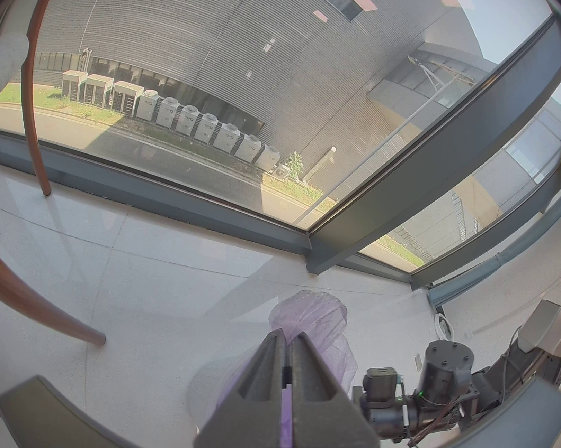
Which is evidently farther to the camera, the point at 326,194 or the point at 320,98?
the point at 326,194

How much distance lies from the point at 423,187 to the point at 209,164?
0.597 metres

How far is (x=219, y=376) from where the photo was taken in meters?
0.303

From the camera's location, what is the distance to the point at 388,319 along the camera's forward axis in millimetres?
859

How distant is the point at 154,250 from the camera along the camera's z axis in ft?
1.277

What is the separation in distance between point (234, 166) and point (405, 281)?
166.3 centimetres

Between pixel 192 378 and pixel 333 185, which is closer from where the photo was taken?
pixel 192 378

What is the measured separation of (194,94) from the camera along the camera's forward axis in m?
0.350

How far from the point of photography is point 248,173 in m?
0.532

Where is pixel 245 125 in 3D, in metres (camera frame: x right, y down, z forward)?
(-0.090, -0.253, 0.429)

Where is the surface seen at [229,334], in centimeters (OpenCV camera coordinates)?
(-12.5, 26.8, 38.1)

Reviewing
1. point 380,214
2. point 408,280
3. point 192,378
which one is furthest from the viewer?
point 408,280

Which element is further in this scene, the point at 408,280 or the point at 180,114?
the point at 408,280

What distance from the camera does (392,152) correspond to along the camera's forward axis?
0.500 m

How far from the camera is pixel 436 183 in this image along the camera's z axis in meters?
0.380

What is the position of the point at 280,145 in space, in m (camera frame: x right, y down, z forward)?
(0.000, -0.218, 0.480)

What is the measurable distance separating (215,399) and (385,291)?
3.721ft

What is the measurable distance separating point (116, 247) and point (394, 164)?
0.796 m

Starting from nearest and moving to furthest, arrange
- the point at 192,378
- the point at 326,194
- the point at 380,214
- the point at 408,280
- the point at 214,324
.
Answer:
the point at 192,378 < the point at 214,324 < the point at 380,214 < the point at 326,194 < the point at 408,280

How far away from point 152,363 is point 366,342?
0.794 m

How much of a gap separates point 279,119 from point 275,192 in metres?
0.233

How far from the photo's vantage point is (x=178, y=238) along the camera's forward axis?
449 millimetres

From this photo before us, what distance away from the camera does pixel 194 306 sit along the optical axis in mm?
373
